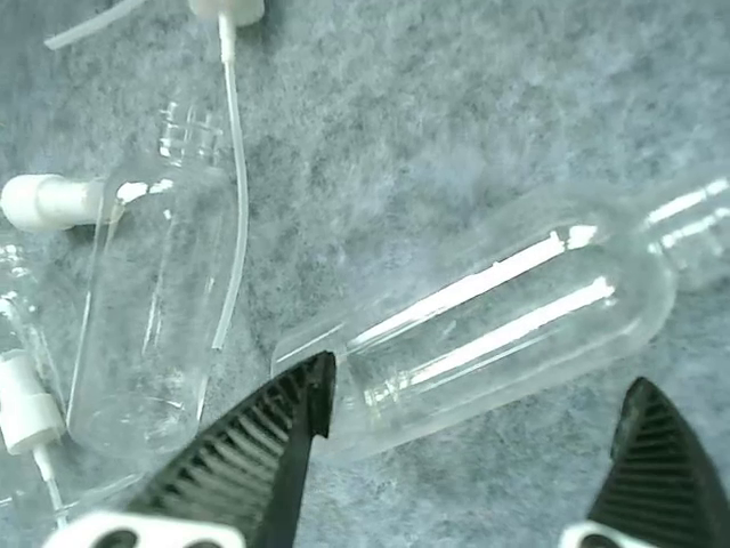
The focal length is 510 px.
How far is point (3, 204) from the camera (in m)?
0.20
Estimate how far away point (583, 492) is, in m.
0.14
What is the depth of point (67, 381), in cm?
22.0
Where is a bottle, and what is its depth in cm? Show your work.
Position in the image: (561, 285)
Edge pixels: (480, 226), (555, 384)
Span in pixels = sqrt((555 - 480)^2 + (384 - 226)^2) = 175 px
Physical span ≈ 4.8 cm
Depth = focal length * physical span / span in pixels = 510 * 4.8 / 175 = 14.0 cm
